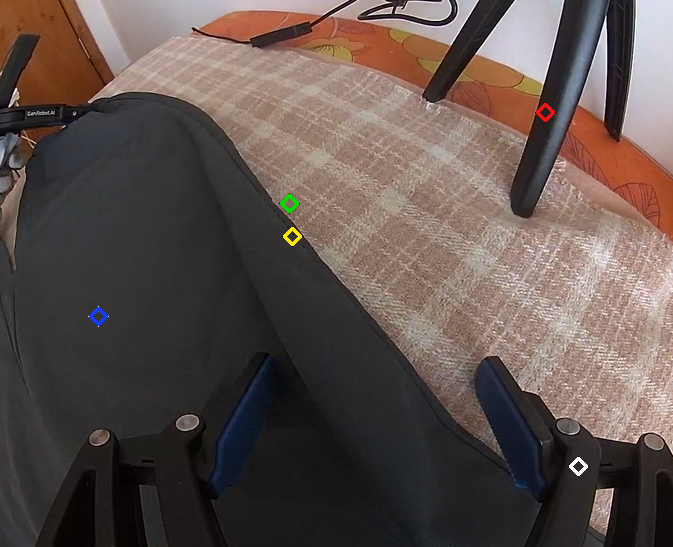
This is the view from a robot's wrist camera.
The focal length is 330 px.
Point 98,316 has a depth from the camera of 14.1 centimetres.
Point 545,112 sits 10.6 centimetres from the camera.
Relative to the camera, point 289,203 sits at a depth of 15.6 centimetres.
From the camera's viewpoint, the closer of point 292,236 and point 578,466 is point 578,466.
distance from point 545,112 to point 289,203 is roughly 12.5 centimetres
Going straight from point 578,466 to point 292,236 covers 12.8 centimetres.
